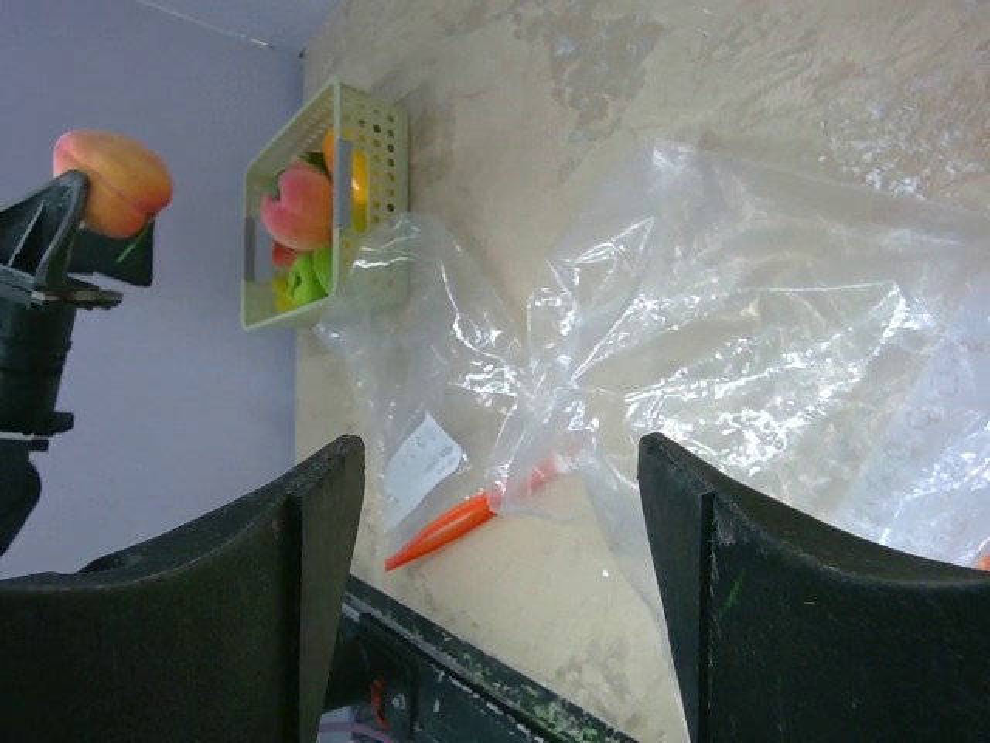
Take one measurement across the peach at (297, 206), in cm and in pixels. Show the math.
Physical size ~ 8.6 cm
Edges: (297, 161), (297, 249)
Size in pixels = 249 - 161 = 88 px
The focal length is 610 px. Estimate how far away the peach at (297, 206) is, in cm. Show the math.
Depth = focal length * physical size / size in pixels = 610 * 8.6 / 88 = 59.6 cm
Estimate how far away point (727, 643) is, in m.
0.09
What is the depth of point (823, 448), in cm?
28.5
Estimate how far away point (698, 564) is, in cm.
10.3
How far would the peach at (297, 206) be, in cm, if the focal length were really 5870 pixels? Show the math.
Depth = focal length * physical size / size in pixels = 5870 * 8.6 / 88 = 573.7 cm
